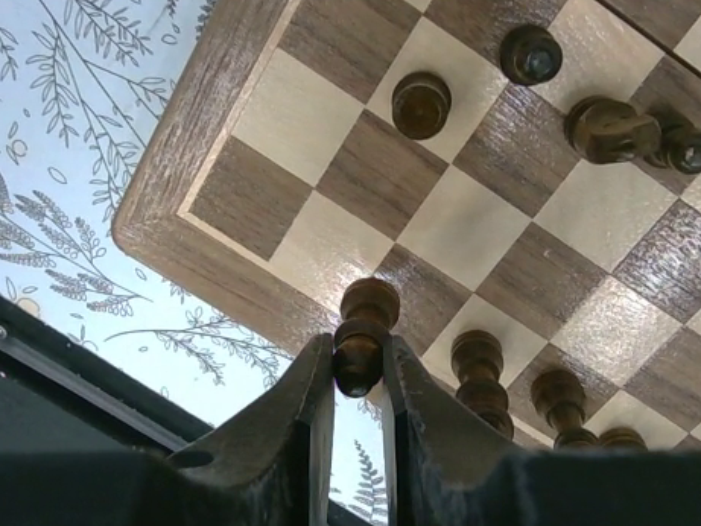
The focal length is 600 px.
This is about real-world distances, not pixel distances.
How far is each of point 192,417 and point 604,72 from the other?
8.21 inches

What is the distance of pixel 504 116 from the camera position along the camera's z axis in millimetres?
172

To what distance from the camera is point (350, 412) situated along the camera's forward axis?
9.65 inches

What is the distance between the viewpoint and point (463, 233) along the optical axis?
0.612 feet

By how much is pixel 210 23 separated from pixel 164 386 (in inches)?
5.86

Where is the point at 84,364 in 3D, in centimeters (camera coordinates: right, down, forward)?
(-11.8, 4.5, 26.5)

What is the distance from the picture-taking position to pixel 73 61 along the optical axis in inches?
8.22

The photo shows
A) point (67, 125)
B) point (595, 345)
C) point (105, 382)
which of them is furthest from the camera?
point (105, 382)

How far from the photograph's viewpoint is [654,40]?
0.16 meters

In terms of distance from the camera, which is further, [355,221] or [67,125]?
[67,125]

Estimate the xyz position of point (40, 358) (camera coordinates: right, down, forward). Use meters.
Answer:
(-0.141, 0.043, 0.271)

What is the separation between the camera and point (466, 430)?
0.279ft

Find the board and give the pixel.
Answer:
(219, 102)

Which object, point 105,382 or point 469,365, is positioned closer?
point 469,365

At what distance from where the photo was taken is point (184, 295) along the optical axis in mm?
236

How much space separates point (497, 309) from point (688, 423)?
0.08 meters

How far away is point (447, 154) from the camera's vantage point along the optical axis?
17.8 cm

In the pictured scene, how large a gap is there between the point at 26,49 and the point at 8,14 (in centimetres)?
1.2
